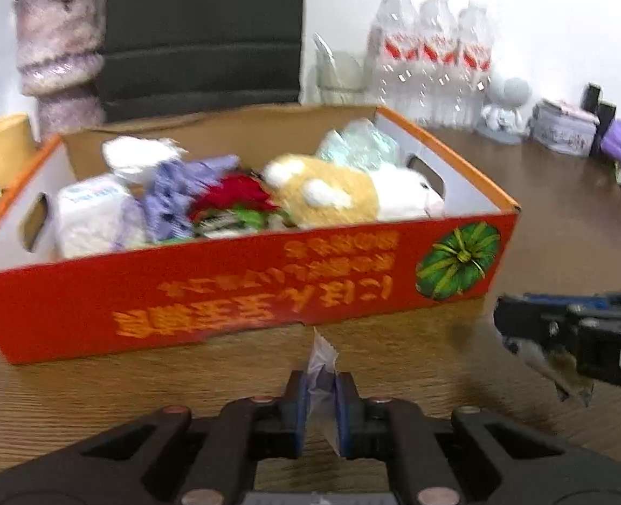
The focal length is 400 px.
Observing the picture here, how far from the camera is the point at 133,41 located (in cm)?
42.2

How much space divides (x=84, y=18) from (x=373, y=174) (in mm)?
444

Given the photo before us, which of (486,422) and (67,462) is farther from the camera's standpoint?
(486,422)

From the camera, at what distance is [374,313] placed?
0.798 ft

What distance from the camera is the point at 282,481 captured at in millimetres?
157

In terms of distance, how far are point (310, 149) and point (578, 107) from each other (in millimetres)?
611

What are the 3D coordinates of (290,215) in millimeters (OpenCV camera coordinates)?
(-15, -27, 291)

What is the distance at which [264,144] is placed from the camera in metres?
0.395

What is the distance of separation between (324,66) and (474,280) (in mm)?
437

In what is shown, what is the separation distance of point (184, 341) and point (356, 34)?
1.765 feet

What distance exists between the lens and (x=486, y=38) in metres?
0.527

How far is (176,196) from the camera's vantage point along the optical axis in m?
0.266

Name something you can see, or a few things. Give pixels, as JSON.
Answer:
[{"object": "clear wrapper", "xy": [323, 361]}]

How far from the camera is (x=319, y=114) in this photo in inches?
15.45

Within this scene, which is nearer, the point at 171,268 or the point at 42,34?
the point at 171,268

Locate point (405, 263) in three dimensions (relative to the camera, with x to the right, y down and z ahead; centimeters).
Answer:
(5.3, 0.6, 22.3)

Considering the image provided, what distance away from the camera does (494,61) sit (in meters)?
0.587

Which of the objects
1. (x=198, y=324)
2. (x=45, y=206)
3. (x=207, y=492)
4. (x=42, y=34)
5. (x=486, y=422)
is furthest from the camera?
(x=42, y=34)
